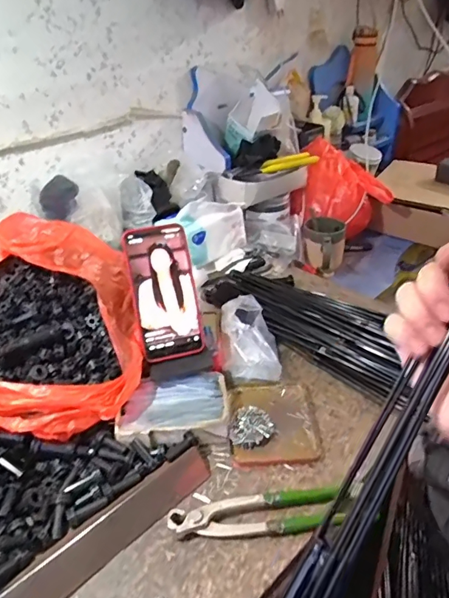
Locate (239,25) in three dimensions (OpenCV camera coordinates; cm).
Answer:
(3.3, -58.8, 96.7)

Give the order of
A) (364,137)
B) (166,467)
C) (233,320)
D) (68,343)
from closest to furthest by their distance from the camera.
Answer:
(166,467)
(68,343)
(233,320)
(364,137)

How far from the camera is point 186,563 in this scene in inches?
17.12

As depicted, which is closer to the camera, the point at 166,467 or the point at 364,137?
the point at 166,467

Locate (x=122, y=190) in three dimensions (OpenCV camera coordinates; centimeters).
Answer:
(-18.6, -19.7, 83.7)

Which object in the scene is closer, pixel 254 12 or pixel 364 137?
pixel 254 12

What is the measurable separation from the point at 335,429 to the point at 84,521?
293 millimetres

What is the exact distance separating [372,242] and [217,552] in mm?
807

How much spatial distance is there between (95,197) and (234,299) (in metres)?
0.304

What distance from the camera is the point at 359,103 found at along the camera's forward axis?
52.31 inches

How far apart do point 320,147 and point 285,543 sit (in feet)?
2.706

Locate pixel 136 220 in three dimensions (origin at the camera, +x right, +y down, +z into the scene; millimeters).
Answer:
(-159, -142, 833)

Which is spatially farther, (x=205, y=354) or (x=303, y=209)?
(x=303, y=209)

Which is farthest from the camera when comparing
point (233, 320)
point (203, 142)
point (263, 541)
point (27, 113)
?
point (203, 142)

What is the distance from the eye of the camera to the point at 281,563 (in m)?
0.432

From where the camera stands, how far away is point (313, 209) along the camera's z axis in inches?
39.41

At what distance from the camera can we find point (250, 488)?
50.1cm

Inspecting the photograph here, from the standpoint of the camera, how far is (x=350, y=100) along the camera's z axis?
1.311 m

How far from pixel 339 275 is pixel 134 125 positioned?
511mm

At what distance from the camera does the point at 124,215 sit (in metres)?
0.829

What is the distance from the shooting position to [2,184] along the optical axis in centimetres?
77.6

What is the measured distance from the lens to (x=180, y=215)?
817mm

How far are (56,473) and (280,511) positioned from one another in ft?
0.786
